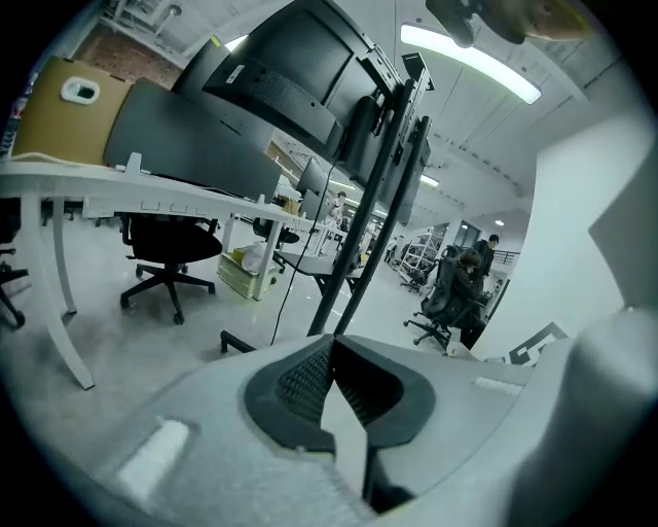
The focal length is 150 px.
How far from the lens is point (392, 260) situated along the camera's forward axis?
4559 mm

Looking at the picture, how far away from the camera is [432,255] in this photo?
4068 millimetres

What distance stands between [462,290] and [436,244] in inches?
132.19

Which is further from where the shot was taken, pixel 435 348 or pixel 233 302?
pixel 435 348

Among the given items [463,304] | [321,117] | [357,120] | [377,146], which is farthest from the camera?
[463,304]

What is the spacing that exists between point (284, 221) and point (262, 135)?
1.962 ft

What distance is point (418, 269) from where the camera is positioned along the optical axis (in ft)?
13.46

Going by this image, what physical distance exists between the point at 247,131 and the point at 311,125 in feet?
1.56

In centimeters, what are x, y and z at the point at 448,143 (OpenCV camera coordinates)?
(186.0, -189.6, 176.5)

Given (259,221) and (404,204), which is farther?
(259,221)

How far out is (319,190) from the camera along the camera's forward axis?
149.0cm

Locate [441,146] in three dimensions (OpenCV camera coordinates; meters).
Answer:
(1.733, -1.833, 1.818)

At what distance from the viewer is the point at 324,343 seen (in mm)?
93

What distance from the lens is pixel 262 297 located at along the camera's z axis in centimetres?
125.2

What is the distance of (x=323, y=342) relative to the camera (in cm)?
9.4

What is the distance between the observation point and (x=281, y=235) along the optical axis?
5.665 ft

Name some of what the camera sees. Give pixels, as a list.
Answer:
- cable [282,307]

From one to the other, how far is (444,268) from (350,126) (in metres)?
1.72
